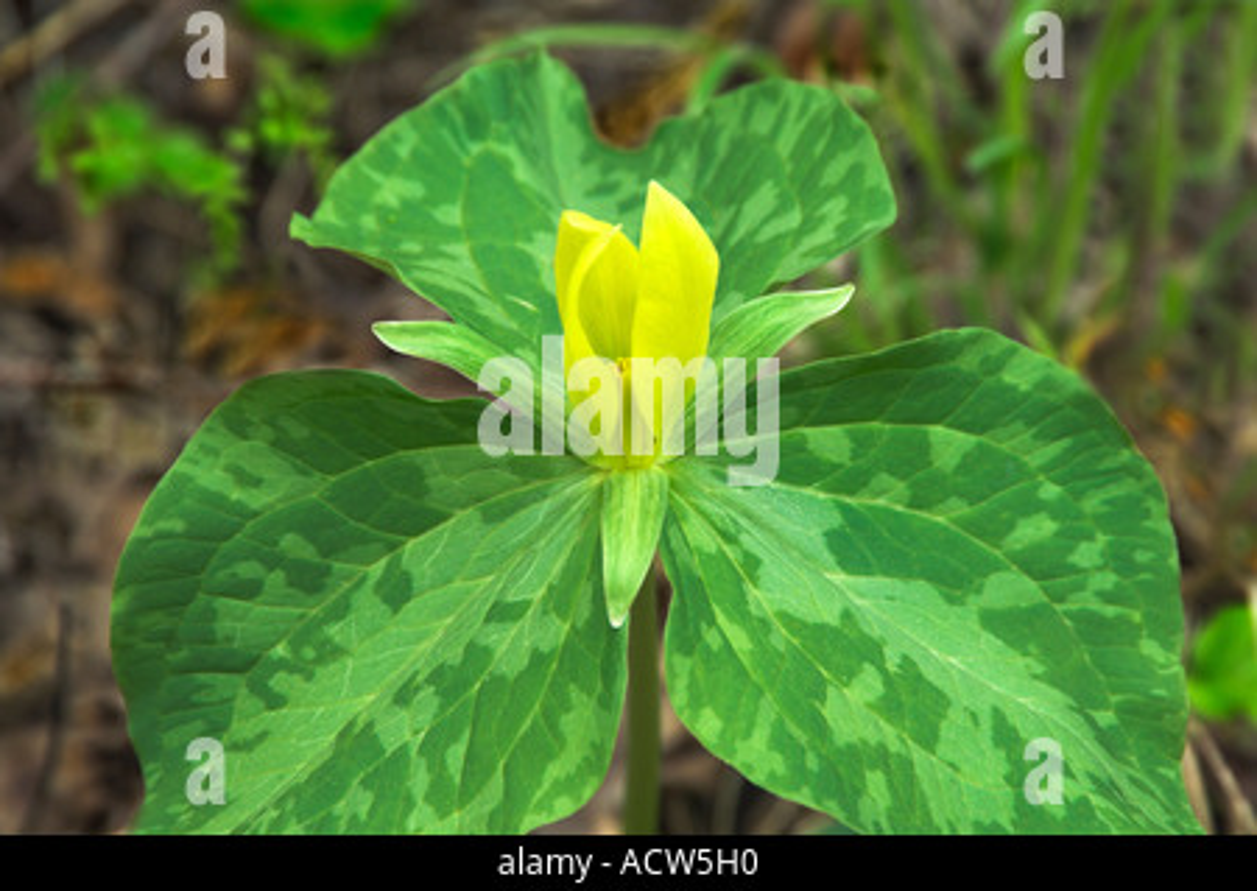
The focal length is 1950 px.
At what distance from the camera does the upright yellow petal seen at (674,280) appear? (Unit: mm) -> 284 mm
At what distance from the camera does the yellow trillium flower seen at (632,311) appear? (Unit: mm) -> 290 mm
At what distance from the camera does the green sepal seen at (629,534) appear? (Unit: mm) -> 285 mm
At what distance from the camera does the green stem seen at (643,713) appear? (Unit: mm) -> 332 mm
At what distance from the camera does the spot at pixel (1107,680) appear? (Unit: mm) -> 286 mm
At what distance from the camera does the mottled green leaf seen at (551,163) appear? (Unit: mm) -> 350 mm
